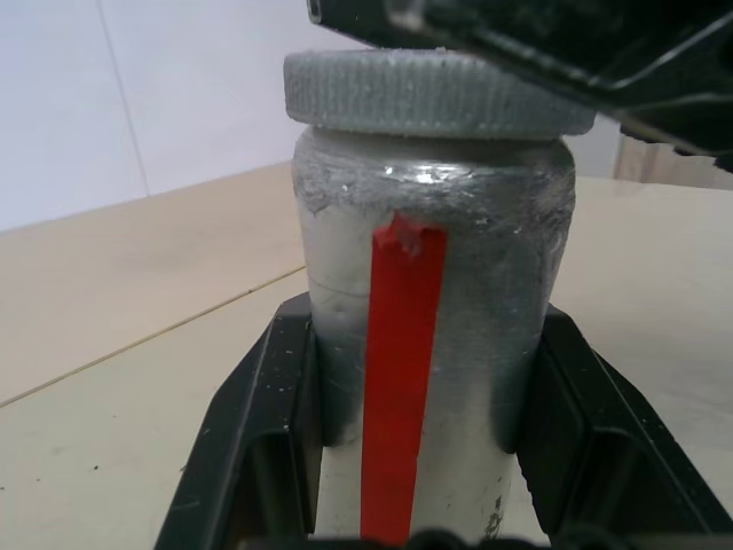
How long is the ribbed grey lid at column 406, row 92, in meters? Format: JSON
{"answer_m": 0.035}
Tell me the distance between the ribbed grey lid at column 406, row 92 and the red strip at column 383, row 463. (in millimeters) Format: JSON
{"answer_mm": 54}
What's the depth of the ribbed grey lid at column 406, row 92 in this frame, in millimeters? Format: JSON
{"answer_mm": 54}
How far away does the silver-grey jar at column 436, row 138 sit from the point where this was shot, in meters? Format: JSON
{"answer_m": 0.057}
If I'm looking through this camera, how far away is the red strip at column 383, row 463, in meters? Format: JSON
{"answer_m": 0.070}
